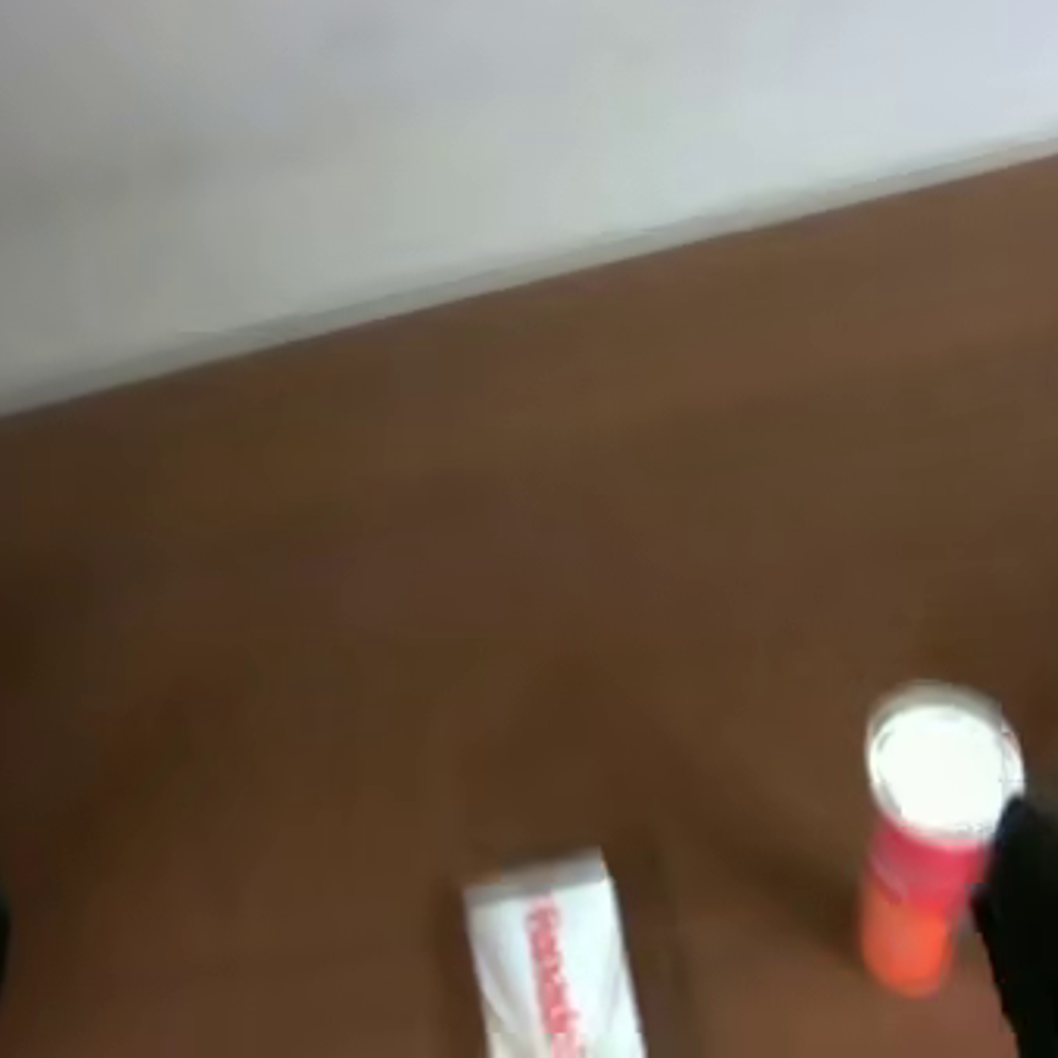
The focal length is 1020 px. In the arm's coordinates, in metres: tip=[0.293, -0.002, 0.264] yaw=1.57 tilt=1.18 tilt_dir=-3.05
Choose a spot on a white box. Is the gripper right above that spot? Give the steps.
White box: pixel (549, 968)
Spot straight below the gripper: below the picture
Offset right in the picture ~ -0.038 m
Offset up in the picture ~ 0.061 m
Picture right, in the arm's axes = (cos(yaw), sin(yaw)) = (cos(1.57), sin(1.57)) = (0.001, 1.000)
Picture up, in the arm's axes = (-sin(yaw), cos(yaw)) = (-1.000, 0.001)
Move = offset right * picture right + offset up * picture up = -0.038 * (0.001, 1.000) + 0.061 * (-1.000, 0.001) = (-0.061, -0.038) m
Goal = tip + move = (0.293, -0.002) + (-0.061, -0.038) = (0.232, -0.040) m
Length of the move = sqrt((-0.061)**2 + (-0.038)**2) = 0.072 m
Lined up (within 0.02 m)? 0.072 >= 0.02, so no
